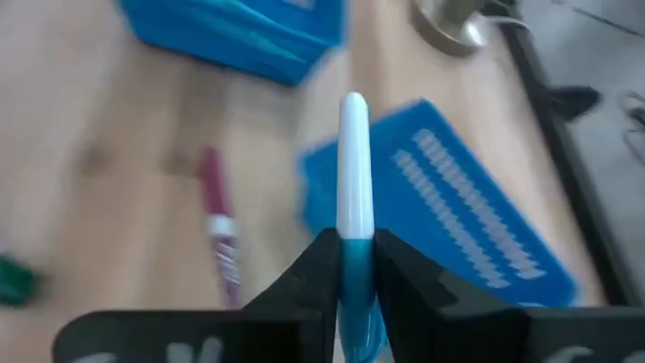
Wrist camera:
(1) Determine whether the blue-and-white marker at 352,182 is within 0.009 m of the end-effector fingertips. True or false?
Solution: False.
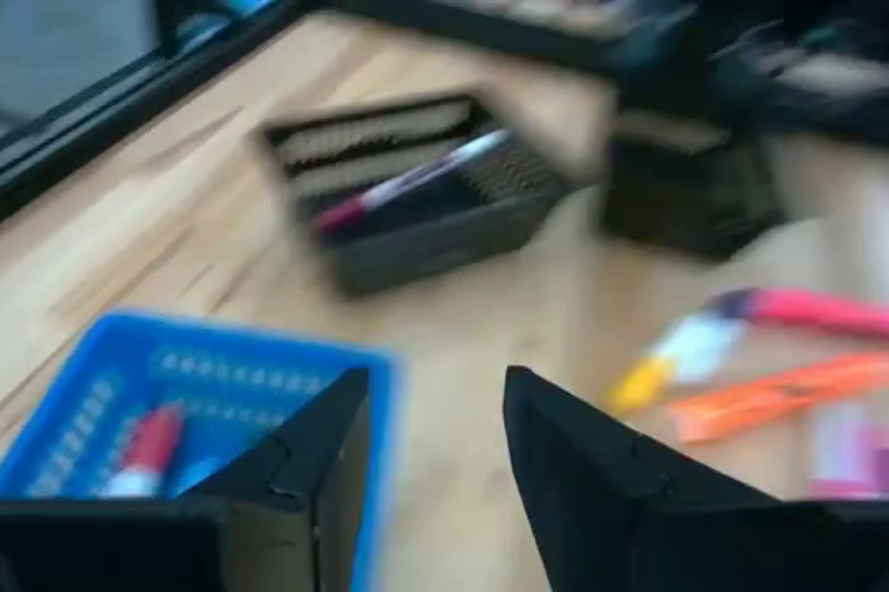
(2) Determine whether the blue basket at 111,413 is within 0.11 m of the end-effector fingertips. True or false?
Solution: False.
